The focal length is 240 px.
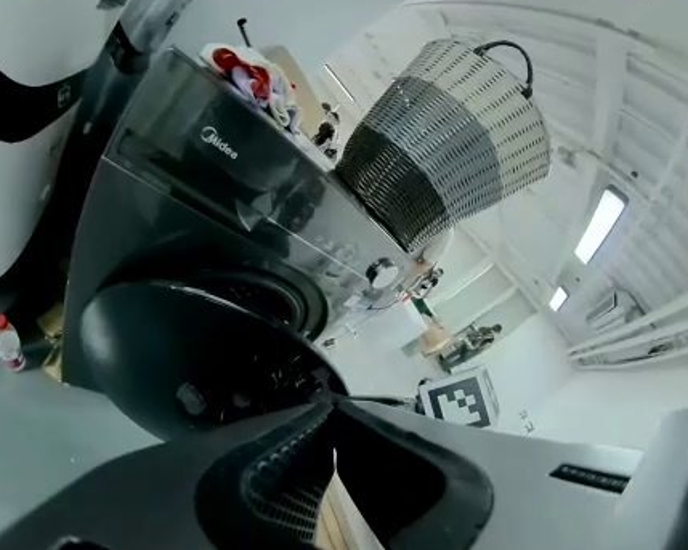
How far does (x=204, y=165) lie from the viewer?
0.767 feet

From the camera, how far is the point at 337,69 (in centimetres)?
360.0

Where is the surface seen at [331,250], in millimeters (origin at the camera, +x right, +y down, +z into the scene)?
(-21, -40, 398)

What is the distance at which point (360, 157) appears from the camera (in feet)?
1.675

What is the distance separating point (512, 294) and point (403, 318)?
326.1 cm

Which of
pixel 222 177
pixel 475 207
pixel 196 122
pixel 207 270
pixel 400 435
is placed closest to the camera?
pixel 400 435

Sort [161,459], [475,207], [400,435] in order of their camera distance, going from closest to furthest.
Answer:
[161,459] → [400,435] → [475,207]

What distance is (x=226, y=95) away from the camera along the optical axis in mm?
197

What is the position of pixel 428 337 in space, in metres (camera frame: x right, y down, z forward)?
(1.642, 1.195, 4.463)

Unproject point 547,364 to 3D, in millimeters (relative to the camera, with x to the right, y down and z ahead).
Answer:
(4006, 1711, 3813)

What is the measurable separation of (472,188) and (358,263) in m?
0.313

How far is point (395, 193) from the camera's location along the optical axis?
496mm

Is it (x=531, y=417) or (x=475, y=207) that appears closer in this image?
(x=475, y=207)

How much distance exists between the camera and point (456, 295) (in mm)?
5526

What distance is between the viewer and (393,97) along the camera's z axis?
18.78 inches

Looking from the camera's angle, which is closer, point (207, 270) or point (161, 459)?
point (161, 459)

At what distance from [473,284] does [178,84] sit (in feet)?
20.182

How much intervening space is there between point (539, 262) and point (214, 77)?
15.377 feet

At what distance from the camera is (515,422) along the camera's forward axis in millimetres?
3796

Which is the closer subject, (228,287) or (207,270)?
(207,270)

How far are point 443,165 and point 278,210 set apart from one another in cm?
35.7

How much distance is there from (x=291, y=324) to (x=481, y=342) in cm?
517.1

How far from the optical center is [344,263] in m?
0.436
